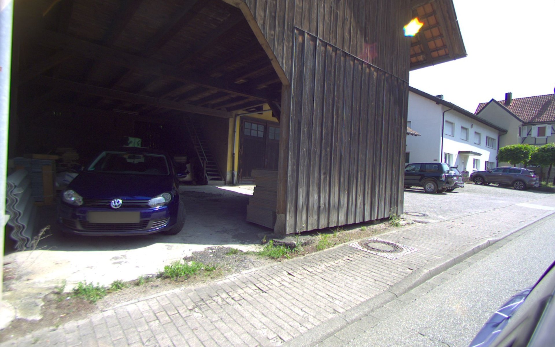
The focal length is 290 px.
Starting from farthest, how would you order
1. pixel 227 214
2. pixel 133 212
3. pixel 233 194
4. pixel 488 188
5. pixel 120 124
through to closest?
1. pixel 488 188
2. pixel 120 124
3. pixel 233 194
4. pixel 227 214
5. pixel 133 212

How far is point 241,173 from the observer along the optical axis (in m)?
15.0

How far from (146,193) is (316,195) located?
9.62ft

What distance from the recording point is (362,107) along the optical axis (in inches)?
247

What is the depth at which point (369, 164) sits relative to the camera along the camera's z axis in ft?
21.3

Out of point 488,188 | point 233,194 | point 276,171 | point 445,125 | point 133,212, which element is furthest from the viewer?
point 445,125

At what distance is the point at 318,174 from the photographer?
5458 millimetres

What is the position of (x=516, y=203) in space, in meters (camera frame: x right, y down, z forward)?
(11.01, 1.45, 13.01)

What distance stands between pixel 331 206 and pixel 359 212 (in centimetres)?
99

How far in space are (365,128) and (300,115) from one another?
2.02 meters

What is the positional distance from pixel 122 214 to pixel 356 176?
4.53 meters

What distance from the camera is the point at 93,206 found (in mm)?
4017

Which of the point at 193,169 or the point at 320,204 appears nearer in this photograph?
the point at 320,204

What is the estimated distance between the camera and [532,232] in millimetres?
7264

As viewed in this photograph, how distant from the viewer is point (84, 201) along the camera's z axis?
413cm

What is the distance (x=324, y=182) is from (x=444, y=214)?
6109mm

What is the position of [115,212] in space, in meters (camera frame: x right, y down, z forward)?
(-2.24, 0.57, 4.06)

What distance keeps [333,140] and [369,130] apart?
1.31 m

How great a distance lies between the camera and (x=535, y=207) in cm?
1211

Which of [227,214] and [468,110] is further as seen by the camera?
[468,110]

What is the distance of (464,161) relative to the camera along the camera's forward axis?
2939cm

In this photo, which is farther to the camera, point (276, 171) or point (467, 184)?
point (467, 184)

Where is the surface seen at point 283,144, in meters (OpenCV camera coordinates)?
(0.17, -0.44, 5.10)
